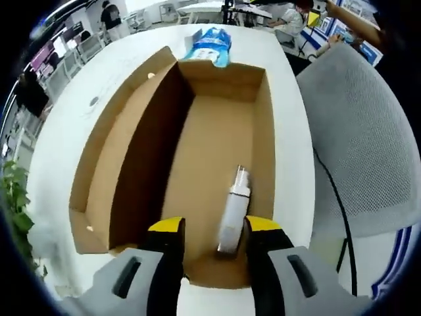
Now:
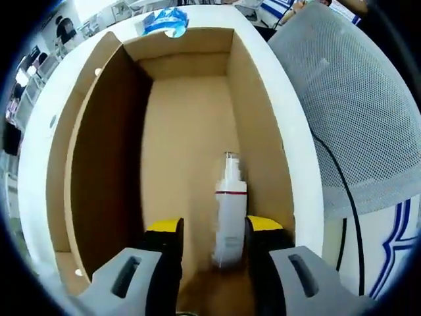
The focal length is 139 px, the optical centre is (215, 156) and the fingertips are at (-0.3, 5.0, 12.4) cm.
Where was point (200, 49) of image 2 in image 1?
[237, 80]
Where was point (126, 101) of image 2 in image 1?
[172, 107]
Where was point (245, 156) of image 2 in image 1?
[253, 171]
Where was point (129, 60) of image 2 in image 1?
[180, 75]
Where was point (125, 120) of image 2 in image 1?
[169, 122]
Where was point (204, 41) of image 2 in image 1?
[239, 75]
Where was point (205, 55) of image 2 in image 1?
[240, 85]
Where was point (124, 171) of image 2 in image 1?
[160, 162]
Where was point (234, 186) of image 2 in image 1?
[241, 190]
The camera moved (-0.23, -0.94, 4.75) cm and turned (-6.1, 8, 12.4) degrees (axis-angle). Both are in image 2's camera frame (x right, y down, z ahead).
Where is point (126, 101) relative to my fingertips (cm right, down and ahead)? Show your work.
Match in image 1: (172, 107)
Lens distortion: too large to triangulate
Depth by eye: about 14.3 cm
Right of the camera: about -11.5 cm
Down from the camera: about -7.1 cm
From the fingertips = (right, down, depth) - fingertips = (-11.5, -7.1, 14.3) - (-0.3, 5.0, 12.4) = (-11.2, -12.1, 1.9) cm
Between the fingers? no
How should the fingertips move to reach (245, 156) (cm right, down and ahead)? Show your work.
Match in image 1: (253, 171)
Lens distortion: too large to triangulate
Depth by eye: about 15.0 cm
Right of the camera = (x - centre x) * depth / focal length = (245 - 215) * 15.0 / 139 = 3.2 cm
Down from the camera = (y - centre y) * depth / focal length = (156 - 156) * 15.0 / 139 = 0.0 cm
From the fingertips = (right, down, depth) - fingertips = (3.2, 0.0, 15.0) - (-0.3, 5.0, 12.4) = (3.5, -5.0, 2.6) cm
Between the fingers? no
